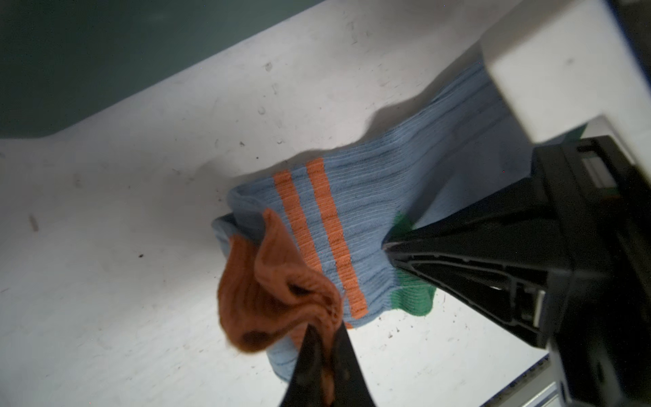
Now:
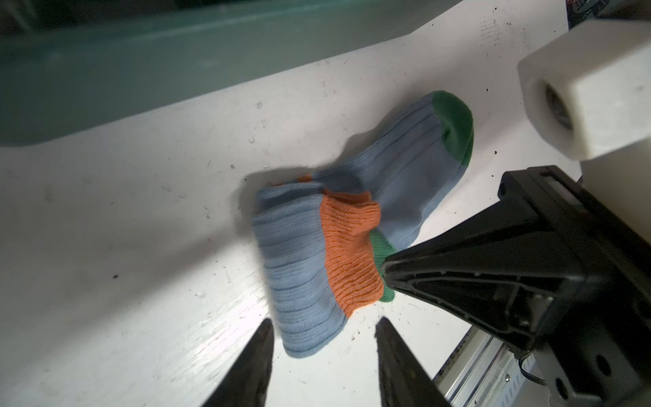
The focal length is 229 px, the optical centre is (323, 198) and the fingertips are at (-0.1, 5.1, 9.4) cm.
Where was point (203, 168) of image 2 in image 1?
[211, 147]
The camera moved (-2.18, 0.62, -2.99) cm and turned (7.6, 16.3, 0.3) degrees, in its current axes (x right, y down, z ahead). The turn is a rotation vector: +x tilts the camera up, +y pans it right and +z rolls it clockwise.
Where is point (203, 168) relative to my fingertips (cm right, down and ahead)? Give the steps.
In image 1: (211, 147)
Lens distortion: small
With the camera's turn undone = (211, 147) rotated by (-7.6, -16.3, -0.3) degrees = (118, 172)
Shift in x = 118 - 203 = -85 px
Pixels from centre = 118 - 323 = -205 px
Depth = (focal length * move right - pixels from centre * move ahead) / shift = (229 * (-2.18) - (-205) * (-2.99)) / (-85) = (-499.22 - 612.95) / (-85) = -1112.17 / (-85) = 13.1 cm
Right of the camera = (x - centre x) * depth / focal length = (203 - 323) * 13.1 / 229 = -6.9 cm
Down from the camera = (y - centre y) * depth / focal length = (168 - 198) * 13.1 / 229 = -1.7 cm
From the fingertips = (right, down, depth) - fingertips = (-6.9, -1.7, 13.1) - (-0.1, 5.1, 9.4) = (-6.8, -6.8, 3.7) cm
If I closed now, would that point be between the fingertips? no
